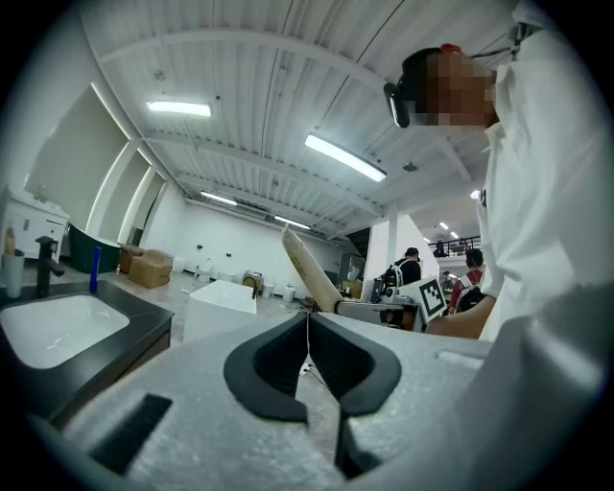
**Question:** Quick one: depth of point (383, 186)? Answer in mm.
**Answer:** Point (383, 186) sits about 2506 mm away.

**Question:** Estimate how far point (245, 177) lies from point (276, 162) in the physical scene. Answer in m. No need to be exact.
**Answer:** Looks like 1.24 m.

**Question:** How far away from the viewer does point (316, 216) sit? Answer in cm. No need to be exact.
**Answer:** Looks like 458 cm.

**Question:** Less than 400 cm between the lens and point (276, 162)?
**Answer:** yes

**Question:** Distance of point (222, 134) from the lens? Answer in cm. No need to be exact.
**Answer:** Its depth is about 197 cm.

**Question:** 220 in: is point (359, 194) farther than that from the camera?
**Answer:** no

